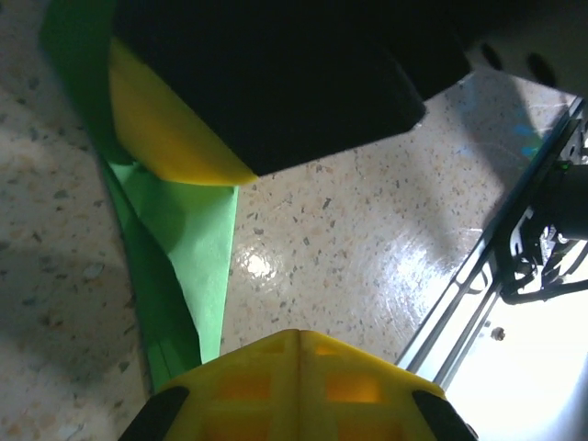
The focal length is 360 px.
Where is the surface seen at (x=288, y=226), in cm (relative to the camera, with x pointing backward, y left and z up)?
(-13.3, 0.2, -0.2)

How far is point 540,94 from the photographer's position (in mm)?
293

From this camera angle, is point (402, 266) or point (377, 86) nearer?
point (377, 86)

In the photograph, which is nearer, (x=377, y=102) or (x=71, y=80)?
(x=377, y=102)

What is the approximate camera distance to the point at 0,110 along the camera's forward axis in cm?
7.8

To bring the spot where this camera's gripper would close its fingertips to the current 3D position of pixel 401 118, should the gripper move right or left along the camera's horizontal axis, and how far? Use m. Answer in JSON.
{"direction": "right", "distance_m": 0.018}

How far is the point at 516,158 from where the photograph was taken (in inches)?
10.64

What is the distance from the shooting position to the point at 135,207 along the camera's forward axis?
97 mm

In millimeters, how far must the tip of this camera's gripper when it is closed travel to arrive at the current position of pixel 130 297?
49

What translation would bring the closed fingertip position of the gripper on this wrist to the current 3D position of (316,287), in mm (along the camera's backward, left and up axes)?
(-51, -8, 7)

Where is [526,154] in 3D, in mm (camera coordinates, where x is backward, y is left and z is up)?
(-282, -186, 52)

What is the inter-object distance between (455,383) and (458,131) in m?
0.161

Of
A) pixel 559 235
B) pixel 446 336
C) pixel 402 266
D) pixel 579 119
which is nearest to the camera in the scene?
pixel 402 266

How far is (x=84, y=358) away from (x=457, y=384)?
0.747 ft

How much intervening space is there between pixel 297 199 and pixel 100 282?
0.071 m

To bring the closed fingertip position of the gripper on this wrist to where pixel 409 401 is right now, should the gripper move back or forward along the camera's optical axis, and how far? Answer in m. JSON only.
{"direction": "back", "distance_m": 0.033}

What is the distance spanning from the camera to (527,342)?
1.046 ft

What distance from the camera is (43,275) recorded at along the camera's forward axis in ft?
0.280

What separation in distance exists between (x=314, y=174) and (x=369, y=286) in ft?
0.204

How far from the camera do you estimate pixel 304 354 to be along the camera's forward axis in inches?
3.01

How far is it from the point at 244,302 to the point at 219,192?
0.039 metres

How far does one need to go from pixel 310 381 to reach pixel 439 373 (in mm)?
186

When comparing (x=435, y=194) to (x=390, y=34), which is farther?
(x=435, y=194)

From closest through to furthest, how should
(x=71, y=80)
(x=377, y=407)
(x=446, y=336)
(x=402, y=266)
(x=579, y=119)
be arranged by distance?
(x=377, y=407), (x=71, y=80), (x=402, y=266), (x=446, y=336), (x=579, y=119)

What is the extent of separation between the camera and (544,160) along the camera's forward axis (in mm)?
306

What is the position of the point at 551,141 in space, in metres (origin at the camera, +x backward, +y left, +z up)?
(-0.319, -0.232, 0.071)

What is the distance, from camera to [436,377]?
216mm
